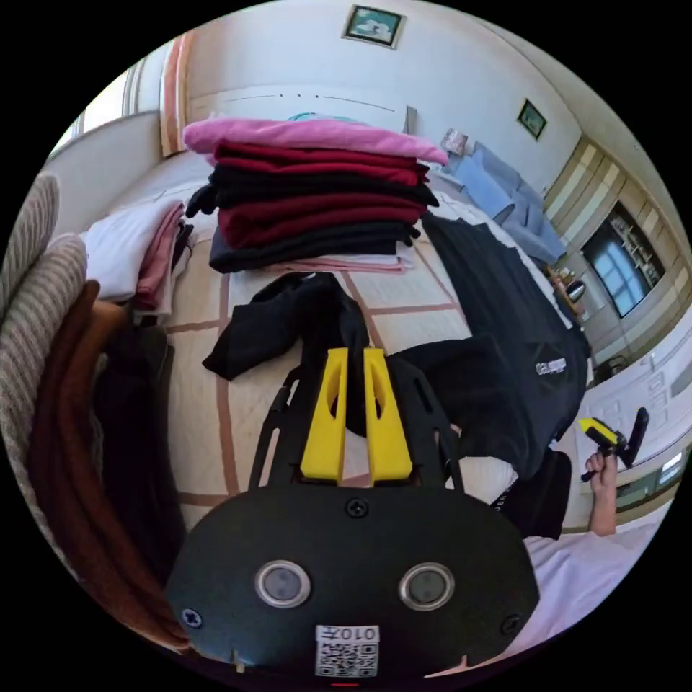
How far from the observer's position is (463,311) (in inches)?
14.15

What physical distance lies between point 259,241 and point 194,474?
0.963 feet

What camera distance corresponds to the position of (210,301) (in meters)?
0.253

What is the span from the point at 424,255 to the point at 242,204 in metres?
0.393

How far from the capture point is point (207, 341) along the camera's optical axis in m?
0.226

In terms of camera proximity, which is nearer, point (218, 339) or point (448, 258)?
point (218, 339)

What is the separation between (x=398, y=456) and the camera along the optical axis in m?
0.066

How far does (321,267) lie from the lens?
12.59 inches

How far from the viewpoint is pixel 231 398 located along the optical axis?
0.663 ft

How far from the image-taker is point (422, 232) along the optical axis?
48.6 centimetres

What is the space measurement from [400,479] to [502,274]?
68.6 centimetres

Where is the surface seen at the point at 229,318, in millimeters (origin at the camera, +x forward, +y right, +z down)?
(247, -164, -47)

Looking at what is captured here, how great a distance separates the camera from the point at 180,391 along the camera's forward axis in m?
0.190

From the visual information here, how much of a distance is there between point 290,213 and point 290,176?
0.160 ft

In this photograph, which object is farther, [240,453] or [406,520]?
[240,453]

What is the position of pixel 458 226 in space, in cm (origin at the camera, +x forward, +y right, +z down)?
(52.7, 36.0, -41.3)

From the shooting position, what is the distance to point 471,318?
14.04 inches

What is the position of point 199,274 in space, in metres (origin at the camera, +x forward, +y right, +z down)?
(0.272, -0.254, -0.134)

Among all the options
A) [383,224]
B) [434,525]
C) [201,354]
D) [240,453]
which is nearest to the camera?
[434,525]

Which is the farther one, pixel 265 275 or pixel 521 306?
pixel 521 306

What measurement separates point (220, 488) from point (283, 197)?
34.0 cm

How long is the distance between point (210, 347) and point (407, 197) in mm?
343

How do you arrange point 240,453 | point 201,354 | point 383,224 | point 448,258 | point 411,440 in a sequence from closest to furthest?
1. point 411,440
2. point 240,453
3. point 201,354
4. point 383,224
5. point 448,258
